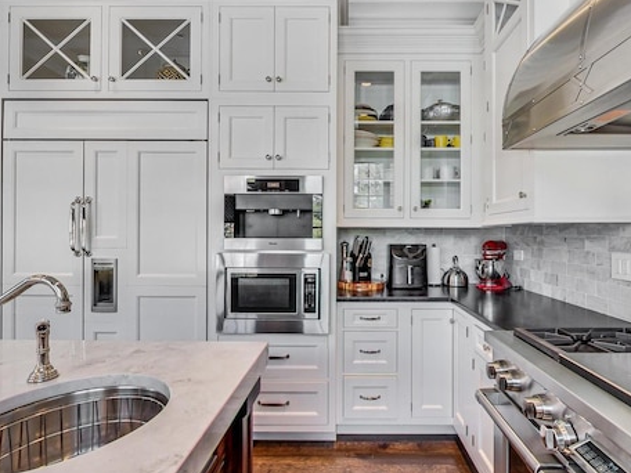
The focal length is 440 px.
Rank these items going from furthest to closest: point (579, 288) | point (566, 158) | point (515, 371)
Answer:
point (579, 288)
point (566, 158)
point (515, 371)

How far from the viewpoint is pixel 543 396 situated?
1.10 metres

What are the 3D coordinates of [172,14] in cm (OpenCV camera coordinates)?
(-83, -130, 262)

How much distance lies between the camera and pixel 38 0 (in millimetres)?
2667

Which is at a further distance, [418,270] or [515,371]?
[418,270]

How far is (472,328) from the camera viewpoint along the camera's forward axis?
7.06 feet

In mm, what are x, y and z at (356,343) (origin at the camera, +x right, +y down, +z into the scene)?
(253, 650, 2634)

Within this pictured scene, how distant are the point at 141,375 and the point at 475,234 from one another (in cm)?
262

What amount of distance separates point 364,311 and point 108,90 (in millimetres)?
1984

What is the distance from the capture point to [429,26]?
9.44 feet

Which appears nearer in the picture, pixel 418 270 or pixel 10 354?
pixel 10 354

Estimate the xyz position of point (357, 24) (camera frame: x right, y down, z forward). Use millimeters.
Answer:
(312, -1537, 3133)

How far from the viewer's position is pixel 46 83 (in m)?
2.64

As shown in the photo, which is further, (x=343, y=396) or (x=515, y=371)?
(x=343, y=396)

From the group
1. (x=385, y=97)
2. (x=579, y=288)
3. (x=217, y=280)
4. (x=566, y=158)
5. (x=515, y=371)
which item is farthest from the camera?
(x=385, y=97)

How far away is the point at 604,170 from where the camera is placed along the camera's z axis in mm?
1705

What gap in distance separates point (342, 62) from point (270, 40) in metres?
0.61

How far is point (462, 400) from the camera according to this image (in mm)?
2373

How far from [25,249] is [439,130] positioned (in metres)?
2.68

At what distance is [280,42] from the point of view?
256 cm

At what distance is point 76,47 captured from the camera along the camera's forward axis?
105 inches

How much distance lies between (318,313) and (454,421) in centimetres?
104

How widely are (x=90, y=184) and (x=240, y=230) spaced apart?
89 centimetres
